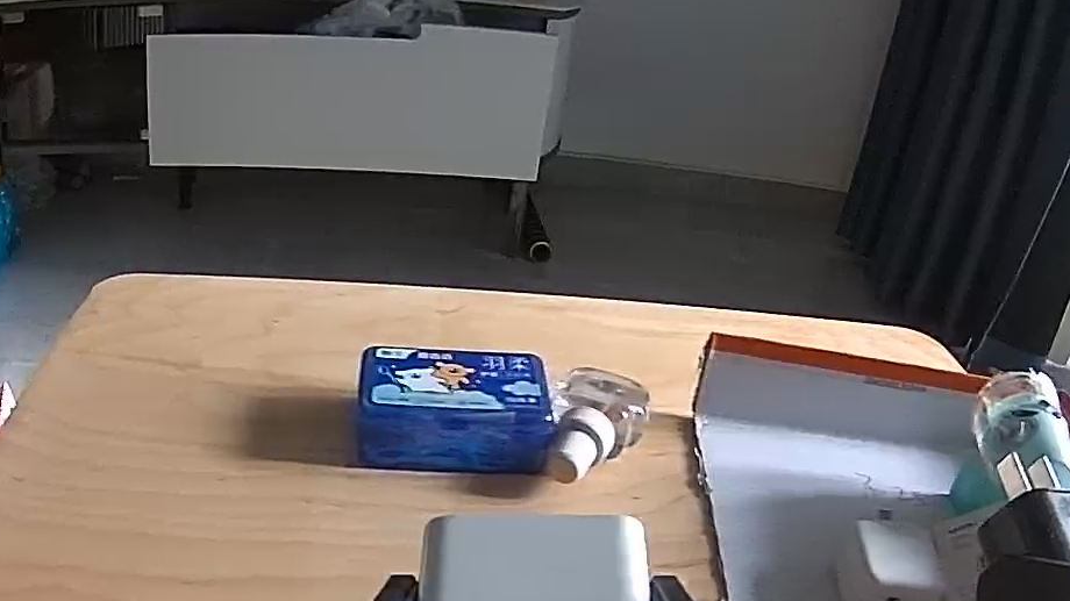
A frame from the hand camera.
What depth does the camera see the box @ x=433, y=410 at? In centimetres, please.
38.2 centimetres
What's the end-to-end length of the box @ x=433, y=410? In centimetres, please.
8.6 centimetres
